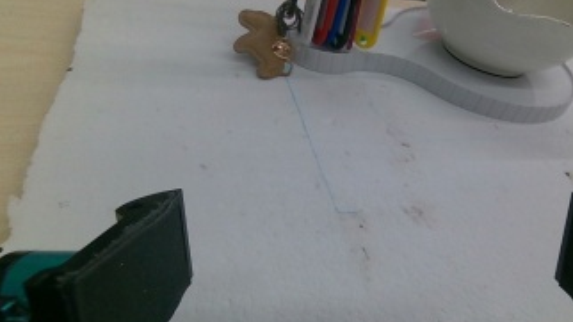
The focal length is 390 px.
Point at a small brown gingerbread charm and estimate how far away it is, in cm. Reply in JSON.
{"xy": [260, 43], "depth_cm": 26.8}
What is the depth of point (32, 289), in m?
0.051
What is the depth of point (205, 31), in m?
0.294
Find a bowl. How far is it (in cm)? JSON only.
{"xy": [516, 20], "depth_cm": 25.3}
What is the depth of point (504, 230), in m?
0.212
